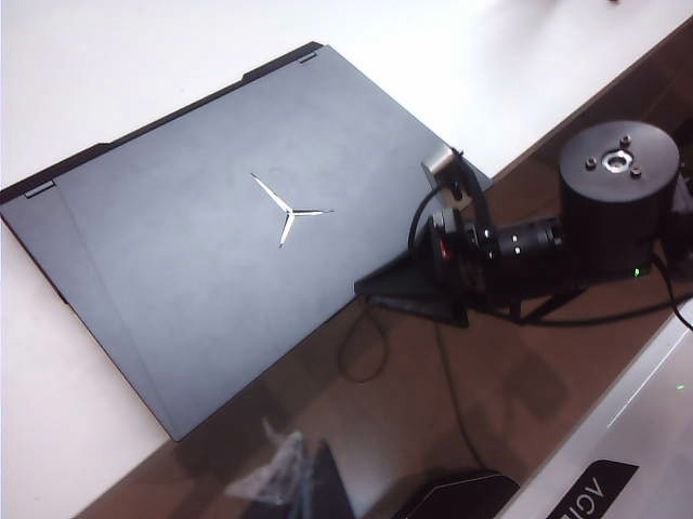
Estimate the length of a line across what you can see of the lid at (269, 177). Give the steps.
True span ≈ 36.4 cm
Opposite edges: (82, 322), (382, 90)
Apparent span = √((382 - 82)² + (322 - 90)²) = 379 px
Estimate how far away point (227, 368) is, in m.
0.360
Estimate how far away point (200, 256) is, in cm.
40.3
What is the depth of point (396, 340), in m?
1.227
